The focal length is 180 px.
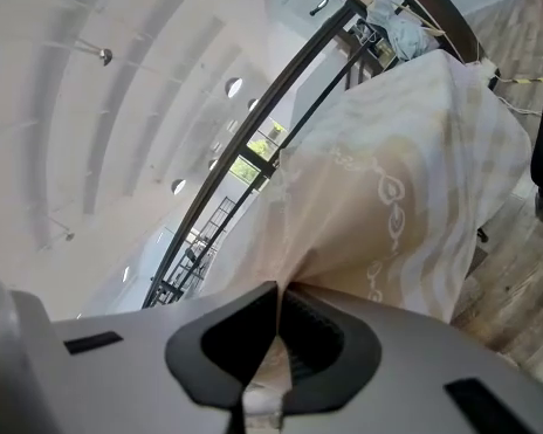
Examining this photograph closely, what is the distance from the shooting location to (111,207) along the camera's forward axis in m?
3.60

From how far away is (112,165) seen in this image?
3393 millimetres

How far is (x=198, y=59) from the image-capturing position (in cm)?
305.4

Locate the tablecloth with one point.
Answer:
(392,192)

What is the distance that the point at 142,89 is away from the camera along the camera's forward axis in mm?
2626

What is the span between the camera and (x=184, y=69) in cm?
303.6

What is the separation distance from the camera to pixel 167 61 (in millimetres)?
2536

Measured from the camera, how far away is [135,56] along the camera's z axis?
1.89 m

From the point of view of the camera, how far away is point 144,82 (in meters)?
2.53
